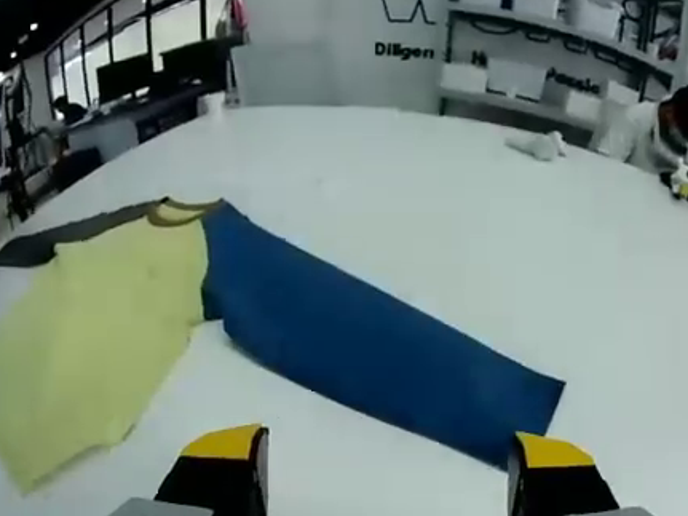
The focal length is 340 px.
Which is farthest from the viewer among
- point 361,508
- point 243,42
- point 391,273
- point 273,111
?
point 243,42

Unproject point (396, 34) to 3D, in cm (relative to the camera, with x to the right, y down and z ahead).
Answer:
(34.7, -170.2, 213.1)

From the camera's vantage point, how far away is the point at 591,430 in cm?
17.2

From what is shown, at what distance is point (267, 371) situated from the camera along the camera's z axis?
0.241 metres

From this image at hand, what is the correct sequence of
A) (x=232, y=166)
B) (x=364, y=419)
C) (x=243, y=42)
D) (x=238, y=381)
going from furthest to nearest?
(x=243, y=42) → (x=232, y=166) → (x=238, y=381) → (x=364, y=419)

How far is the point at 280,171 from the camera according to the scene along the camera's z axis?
0.555m

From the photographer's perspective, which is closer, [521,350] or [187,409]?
[187,409]

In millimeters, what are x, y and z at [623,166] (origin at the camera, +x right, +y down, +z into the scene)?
(778, -278, 690)

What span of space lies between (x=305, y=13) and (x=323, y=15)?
0.467 ft

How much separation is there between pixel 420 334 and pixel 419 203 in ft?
0.771

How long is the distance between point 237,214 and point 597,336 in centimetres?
43.8

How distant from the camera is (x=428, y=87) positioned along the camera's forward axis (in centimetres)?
227.3

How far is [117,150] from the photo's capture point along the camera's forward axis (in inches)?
78.22

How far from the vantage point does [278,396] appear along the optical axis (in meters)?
0.222

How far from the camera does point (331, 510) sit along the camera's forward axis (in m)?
0.156

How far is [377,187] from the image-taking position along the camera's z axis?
0.489m

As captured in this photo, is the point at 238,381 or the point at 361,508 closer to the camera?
the point at 361,508

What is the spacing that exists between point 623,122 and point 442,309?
4.280ft

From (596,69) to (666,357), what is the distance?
8.488ft

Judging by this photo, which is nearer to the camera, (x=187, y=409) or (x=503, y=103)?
(x=187, y=409)

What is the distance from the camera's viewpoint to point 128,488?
0.155 metres

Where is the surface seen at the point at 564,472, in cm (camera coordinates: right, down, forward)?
(5.8, 5.8, 6.3)

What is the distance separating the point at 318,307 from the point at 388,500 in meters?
0.170
